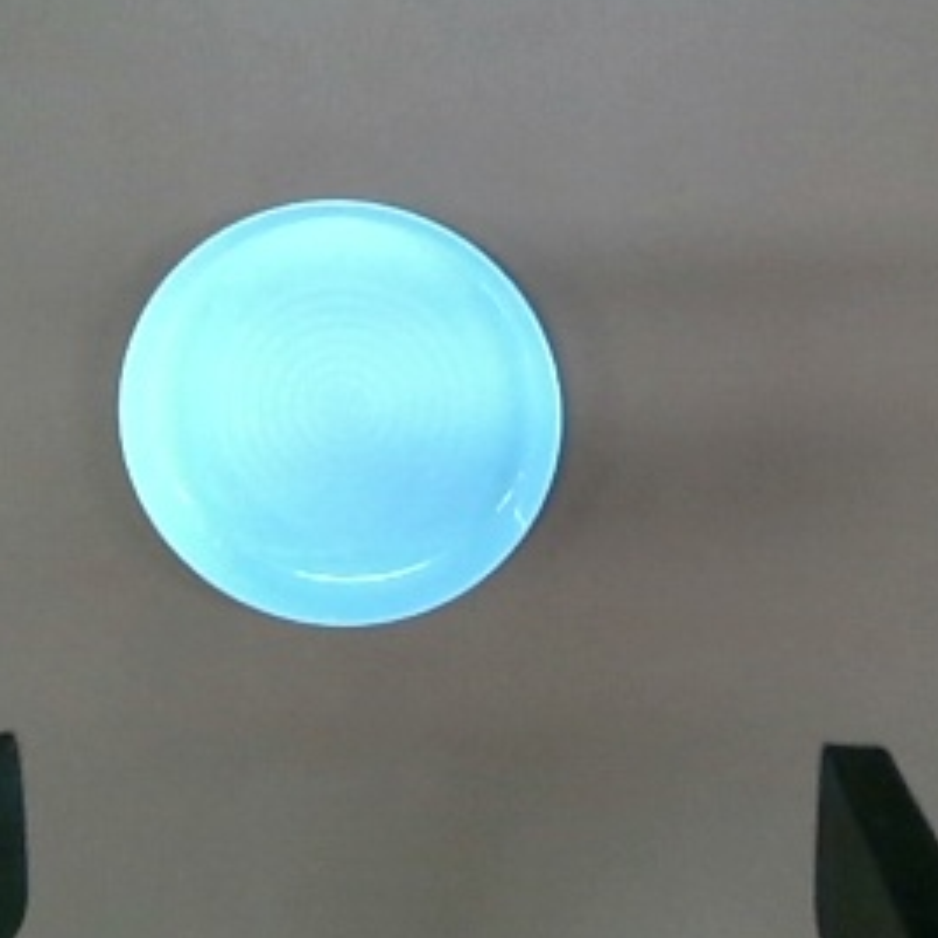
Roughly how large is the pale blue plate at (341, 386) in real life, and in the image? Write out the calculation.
Actual span ≈ 18.7 cm
Edge pixels: (120, 413), (561, 413)
Span in pixels = 561 − 120 = 441 px
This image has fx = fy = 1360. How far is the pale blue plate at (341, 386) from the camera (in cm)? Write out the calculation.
Distance = focal length × actual span / span in pixels = 1360 × 18.7 / 441 = 57.7 cm
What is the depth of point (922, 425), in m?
0.588
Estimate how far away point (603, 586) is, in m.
0.599
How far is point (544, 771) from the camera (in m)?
0.614
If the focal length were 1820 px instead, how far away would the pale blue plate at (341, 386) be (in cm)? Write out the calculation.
Distance = focal length × actual span / span in pixels = 1820 × 18.7 / 441 = 77.2 cm
